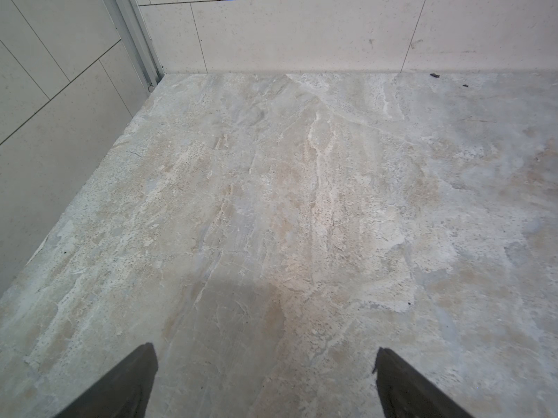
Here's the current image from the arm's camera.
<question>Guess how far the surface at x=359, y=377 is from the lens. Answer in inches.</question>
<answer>approx. 5.5 inches</answer>
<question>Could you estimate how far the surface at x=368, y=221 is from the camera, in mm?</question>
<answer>approx. 198 millimetres</answer>
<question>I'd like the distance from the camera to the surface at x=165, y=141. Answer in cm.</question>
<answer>approx. 27.3 centimetres</answer>
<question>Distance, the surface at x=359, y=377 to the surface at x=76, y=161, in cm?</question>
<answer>approx. 36.7 centimetres</answer>
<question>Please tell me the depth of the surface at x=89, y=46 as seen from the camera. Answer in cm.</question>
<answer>approx. 29.8 centimetres</answer>
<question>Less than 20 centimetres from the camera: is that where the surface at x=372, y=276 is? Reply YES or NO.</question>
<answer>YES</answer>
